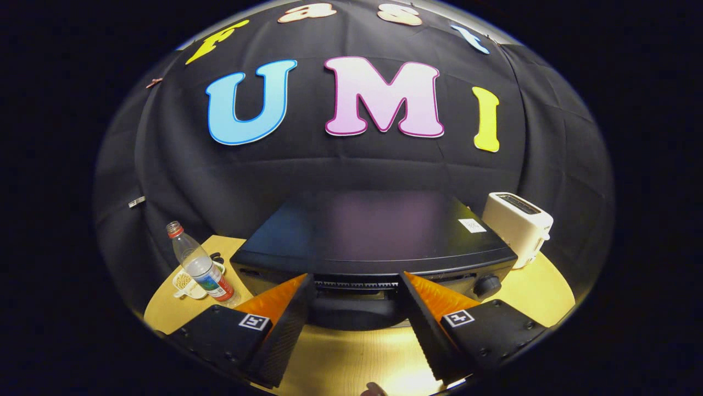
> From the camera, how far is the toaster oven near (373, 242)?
around 0.180m
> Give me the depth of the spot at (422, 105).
around 0.426m
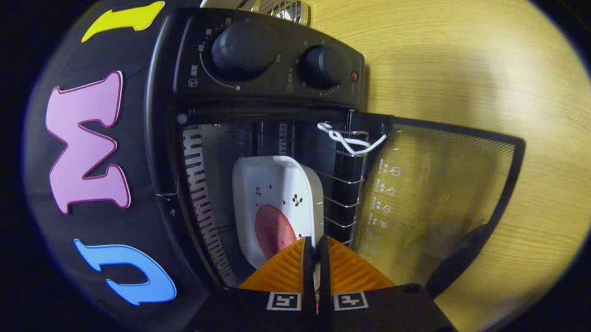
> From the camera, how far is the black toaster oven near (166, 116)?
around 0.089m
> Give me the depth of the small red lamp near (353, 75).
around 0.150m
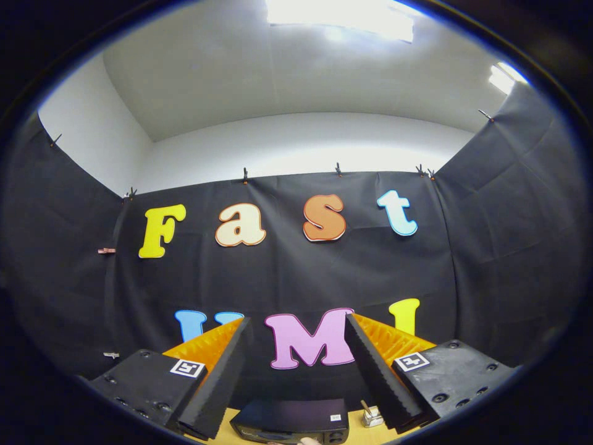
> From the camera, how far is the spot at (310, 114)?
around 1.720m
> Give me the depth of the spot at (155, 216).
around 0.825m
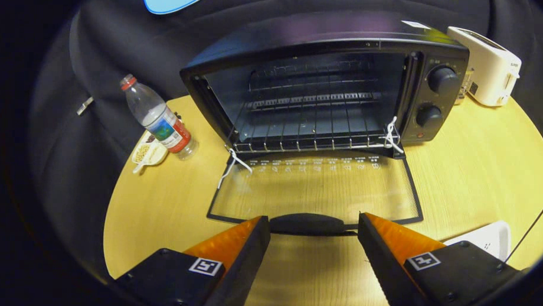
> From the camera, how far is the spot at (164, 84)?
around 0.593m
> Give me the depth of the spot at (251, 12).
around 0.384m
